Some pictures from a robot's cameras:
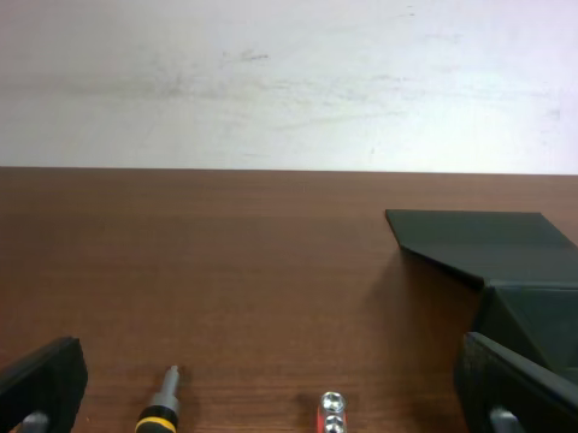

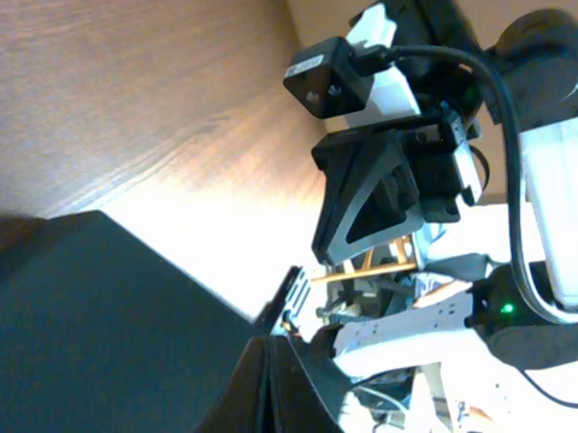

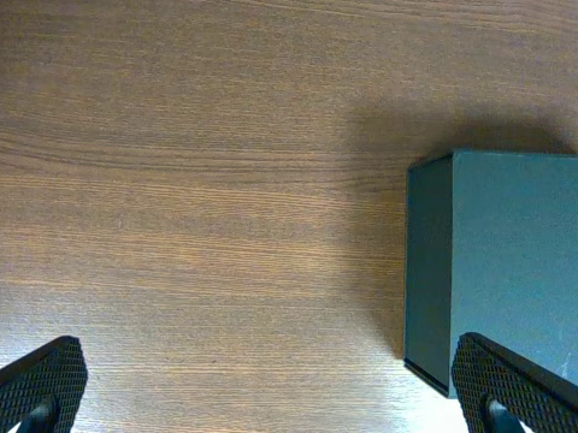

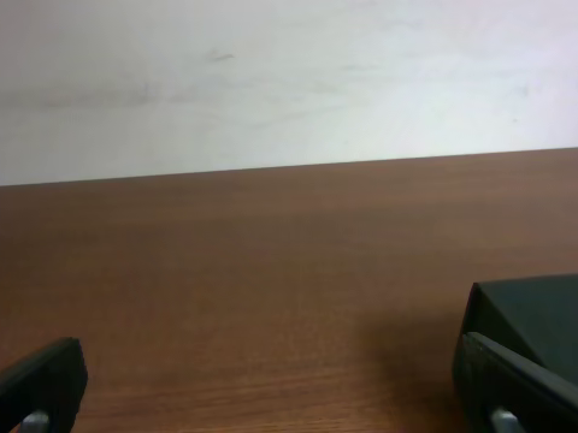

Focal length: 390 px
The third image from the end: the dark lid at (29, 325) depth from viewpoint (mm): 263
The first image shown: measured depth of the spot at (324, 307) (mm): 366
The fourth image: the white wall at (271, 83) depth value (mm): 574
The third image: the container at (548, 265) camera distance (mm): 298
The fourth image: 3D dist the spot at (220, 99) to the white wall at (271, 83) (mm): 80
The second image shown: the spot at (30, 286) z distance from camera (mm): 266
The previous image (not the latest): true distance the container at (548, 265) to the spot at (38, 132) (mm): 438
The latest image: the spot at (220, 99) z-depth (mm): 579
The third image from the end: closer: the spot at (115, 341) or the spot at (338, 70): spot at (338, 70)
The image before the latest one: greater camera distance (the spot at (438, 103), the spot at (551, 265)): spot at (438, 103)
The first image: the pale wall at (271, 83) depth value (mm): 575
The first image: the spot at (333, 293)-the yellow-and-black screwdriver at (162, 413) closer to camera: yellow-and-black screwdriver at (162, 413)
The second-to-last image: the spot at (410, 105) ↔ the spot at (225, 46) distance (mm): 186
